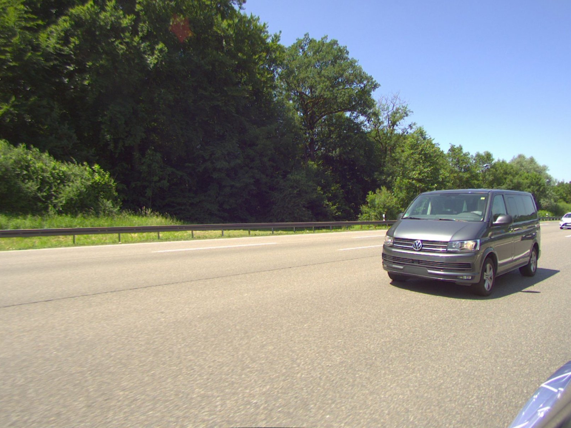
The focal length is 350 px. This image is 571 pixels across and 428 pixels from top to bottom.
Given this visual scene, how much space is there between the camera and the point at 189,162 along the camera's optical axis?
1380 inches

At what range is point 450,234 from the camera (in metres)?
6.43

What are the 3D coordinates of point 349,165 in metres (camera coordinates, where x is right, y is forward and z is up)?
(9.82, 54.78, 7.12)

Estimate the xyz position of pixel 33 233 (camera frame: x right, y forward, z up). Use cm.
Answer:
(-1051, 1429, -78)

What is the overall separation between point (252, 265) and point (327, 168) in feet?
158

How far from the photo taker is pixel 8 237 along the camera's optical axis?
13.7 meters

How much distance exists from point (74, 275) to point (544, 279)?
10315mm

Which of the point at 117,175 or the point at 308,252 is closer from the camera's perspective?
the point at 308,252

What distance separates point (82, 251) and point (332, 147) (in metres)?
43.2

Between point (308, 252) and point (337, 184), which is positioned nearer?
point (308, 252)

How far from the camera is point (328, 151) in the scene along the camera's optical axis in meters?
53.2

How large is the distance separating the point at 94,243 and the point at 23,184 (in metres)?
6.46

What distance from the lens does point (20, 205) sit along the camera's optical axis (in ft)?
59.2

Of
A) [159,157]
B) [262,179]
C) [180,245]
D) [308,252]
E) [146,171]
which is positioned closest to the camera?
[308,252]

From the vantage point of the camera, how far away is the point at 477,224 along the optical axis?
6656mm

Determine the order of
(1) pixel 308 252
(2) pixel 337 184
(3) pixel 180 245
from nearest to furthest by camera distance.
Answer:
(1) pixel 308 252 → (3) pixel 180 245 → (2) pixel 337 184

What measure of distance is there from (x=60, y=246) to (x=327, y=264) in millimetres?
11723

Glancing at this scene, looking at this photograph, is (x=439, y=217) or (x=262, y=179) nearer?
(x=439, y=217)

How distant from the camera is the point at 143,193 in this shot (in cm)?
3218

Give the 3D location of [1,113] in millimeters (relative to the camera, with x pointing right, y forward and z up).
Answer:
(-17829, 21313, 6034)

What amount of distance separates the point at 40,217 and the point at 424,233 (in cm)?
1906

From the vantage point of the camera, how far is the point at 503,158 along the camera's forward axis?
7241 centimetres

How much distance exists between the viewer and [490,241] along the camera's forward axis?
6.48 meters
